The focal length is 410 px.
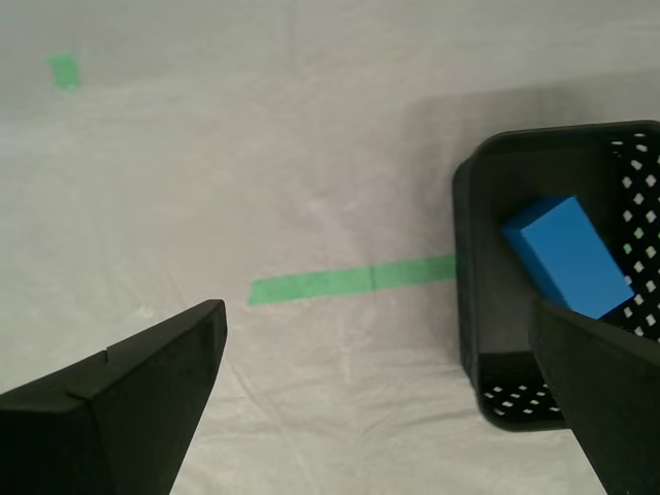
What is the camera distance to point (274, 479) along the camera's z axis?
33.4 cm

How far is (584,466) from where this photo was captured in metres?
0.328

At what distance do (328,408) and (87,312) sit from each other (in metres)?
0.209

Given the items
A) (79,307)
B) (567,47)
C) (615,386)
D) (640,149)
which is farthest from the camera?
(79,307)

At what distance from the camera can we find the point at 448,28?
0.955 ft

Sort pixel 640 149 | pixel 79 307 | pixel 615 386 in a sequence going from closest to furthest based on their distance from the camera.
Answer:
pixel 615 386 → pixel 640 149 → pixel 79 307

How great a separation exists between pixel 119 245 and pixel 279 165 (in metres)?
0.141

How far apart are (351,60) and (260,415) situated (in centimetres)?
28.5

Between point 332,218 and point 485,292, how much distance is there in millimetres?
131

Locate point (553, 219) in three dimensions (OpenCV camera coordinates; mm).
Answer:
(140, -22, 263)

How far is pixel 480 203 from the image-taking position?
1.001ft

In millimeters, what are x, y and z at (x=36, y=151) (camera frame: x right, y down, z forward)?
(-232, -78, 307)

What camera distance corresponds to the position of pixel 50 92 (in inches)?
11.86

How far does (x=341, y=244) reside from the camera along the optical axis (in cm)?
31.1

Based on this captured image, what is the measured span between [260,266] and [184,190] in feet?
0.270

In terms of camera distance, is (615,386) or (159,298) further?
(159,298)

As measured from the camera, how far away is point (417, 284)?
12.37 inches

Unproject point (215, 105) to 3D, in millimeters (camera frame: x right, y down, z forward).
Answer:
(-92, -109, 300)

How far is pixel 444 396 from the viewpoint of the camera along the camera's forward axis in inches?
12.74

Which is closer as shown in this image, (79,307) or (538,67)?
(538,67)

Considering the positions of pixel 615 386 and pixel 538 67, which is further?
pixel 538 67

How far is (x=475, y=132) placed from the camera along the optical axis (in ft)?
0.984

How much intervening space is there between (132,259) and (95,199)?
0.177ft
